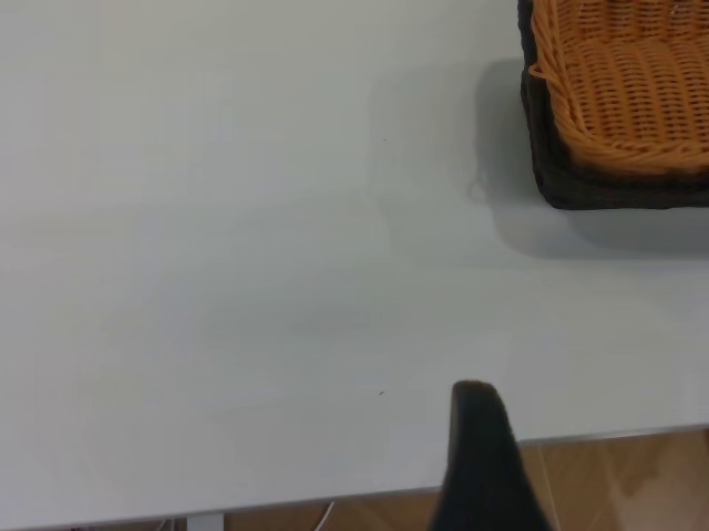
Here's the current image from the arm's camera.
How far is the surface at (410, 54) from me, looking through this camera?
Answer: 613 millimetres.
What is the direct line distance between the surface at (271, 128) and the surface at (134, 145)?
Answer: 111 millimetres.
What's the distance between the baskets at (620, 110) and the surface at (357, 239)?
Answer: 231 millimetres.
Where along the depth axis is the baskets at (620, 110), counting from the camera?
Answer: 538 millimetres.
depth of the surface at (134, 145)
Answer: 553 millimetres.
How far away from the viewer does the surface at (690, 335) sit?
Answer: 507 millimetres.
